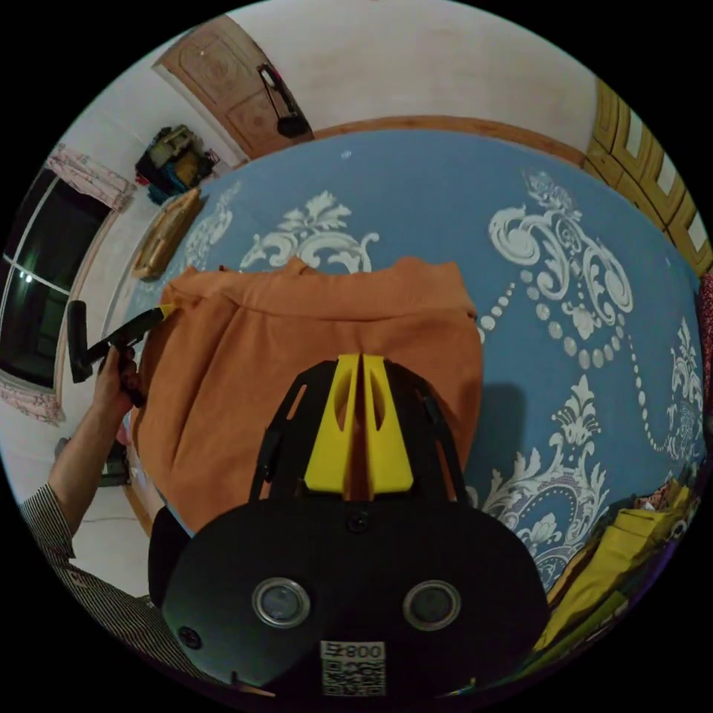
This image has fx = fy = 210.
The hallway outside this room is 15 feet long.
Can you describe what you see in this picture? An orange garment lies on a blue bed cover with white ornate patterns, with a black and yellow gripper in front, a person's hand holding another gripper at the left, and a wooden door and a window in the background.
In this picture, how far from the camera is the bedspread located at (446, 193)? 0.242 metres
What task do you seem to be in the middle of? Folding or arranging clothes
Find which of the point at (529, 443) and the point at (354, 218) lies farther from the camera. The point at (354, 218)
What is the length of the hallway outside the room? The hallway is 15 feet long.
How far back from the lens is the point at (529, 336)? 0.180 metres
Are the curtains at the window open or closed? Open
